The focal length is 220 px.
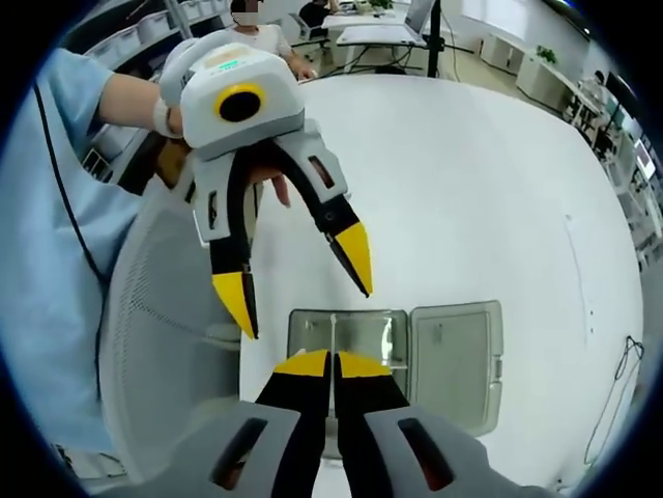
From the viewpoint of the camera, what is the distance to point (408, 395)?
169mm

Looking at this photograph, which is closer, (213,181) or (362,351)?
(213,181)

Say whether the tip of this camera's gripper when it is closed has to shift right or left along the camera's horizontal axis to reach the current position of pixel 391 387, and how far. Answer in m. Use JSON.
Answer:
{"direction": "right", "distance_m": 0.018}

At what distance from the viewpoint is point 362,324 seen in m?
0.237

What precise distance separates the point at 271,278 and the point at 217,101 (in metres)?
0.226

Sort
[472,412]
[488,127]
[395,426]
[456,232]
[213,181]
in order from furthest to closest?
[488,127], [456,232], [472,412], [213,181], [395,426]

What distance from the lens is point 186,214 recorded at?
0.712ft

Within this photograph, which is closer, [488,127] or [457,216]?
[457,216]

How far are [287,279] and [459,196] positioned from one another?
275 mm

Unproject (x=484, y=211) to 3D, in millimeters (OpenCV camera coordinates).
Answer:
(229, -64, 269)

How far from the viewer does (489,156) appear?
30.7cm

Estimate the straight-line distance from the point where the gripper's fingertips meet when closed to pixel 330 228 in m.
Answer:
0.079

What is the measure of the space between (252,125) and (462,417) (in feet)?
1.049

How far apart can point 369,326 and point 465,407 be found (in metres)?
0.153

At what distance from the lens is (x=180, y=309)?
22.3cm

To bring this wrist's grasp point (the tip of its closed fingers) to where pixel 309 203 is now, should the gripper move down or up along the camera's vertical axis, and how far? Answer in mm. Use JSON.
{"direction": "up", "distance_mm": 95}

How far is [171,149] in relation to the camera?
117.4 cm

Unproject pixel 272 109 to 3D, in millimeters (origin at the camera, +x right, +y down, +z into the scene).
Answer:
(-33, -80, 100)

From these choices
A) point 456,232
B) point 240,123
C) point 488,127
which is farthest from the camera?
point 488,127

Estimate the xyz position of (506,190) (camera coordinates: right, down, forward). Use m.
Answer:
(0.297, -0.108, 0.277)

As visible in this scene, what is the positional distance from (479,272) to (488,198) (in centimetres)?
13.0

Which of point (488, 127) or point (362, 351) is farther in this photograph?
point (488, 127)

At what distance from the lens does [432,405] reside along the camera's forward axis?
16.9 centimetres

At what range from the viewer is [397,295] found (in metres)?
0.245

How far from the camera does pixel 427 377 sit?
0.595 ft

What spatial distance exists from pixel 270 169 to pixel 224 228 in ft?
0.223

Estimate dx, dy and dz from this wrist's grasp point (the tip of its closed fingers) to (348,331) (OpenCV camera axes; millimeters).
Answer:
(14, 25, 110)
